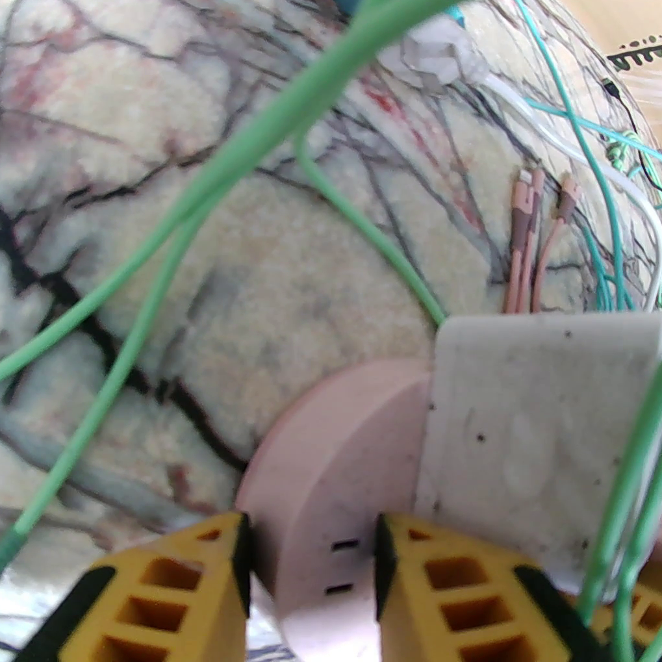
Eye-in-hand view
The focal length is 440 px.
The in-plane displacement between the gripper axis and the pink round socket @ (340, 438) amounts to 1.0 cm to the right and 2.1 cm up.
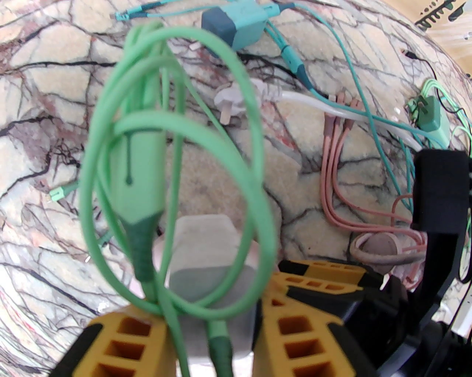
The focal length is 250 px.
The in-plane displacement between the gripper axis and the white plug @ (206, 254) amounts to 0.2 cm to the right and 2.0 cm up.
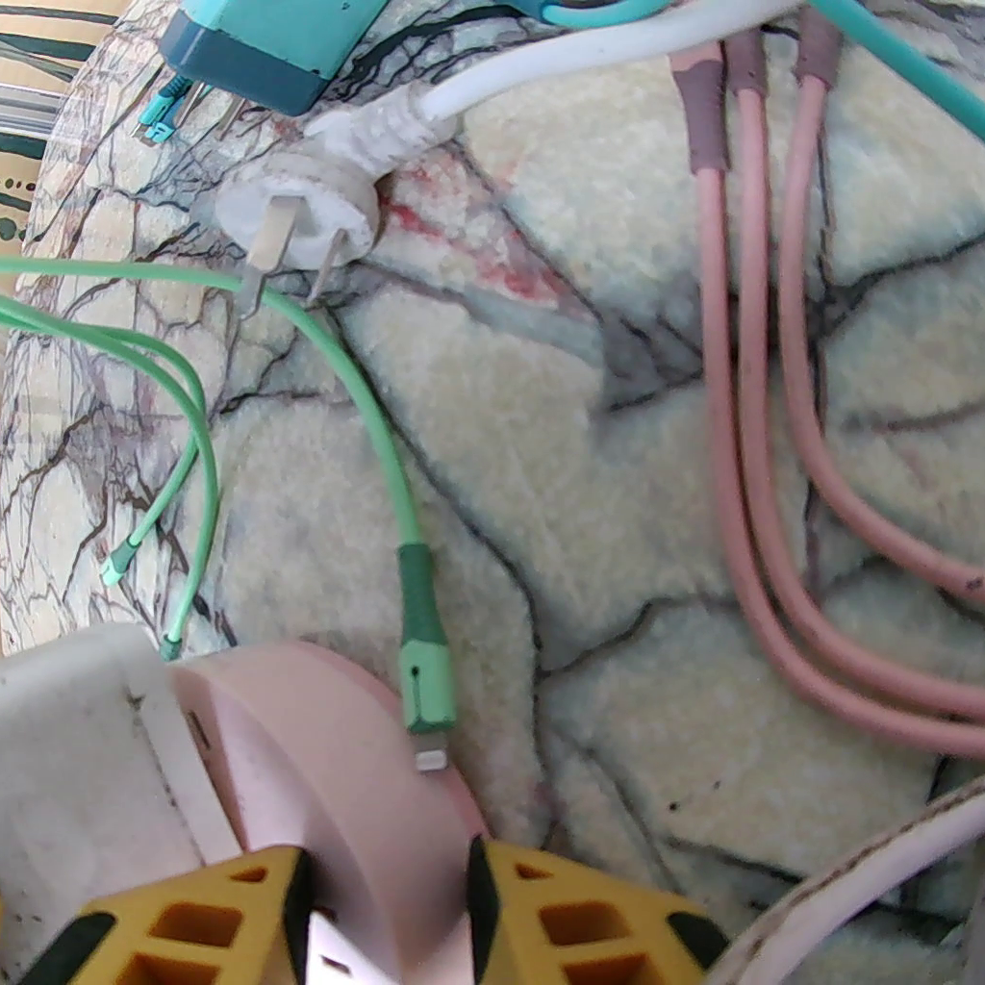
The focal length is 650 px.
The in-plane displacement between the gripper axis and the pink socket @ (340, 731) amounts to 1.1 cm to the left and 0.7 cm up.
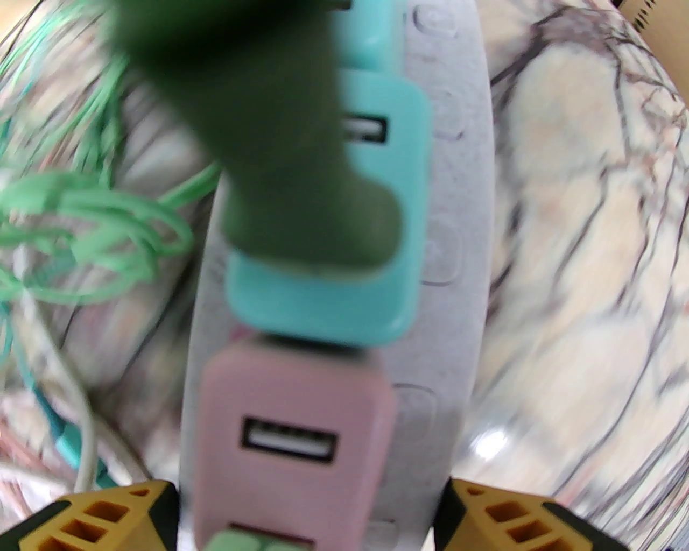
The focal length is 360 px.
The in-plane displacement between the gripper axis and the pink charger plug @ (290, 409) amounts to 0.6 cm to the left and 3.8 cm up.
